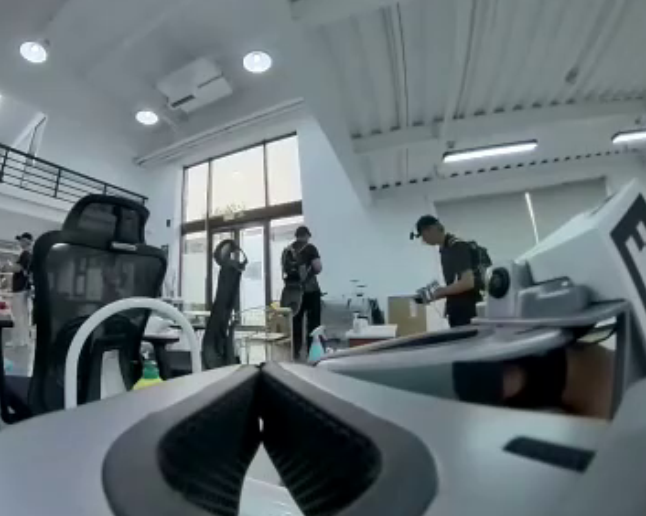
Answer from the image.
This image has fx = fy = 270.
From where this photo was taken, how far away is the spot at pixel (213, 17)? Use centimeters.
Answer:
That's 295.3 centimeters.
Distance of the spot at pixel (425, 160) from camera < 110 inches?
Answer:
Nope.
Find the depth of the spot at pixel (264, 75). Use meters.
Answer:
It's about 4.391 meters away.
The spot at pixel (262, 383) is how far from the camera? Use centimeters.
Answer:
9.8 centimeters.
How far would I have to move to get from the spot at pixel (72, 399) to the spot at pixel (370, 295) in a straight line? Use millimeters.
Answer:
~4643 millimeters
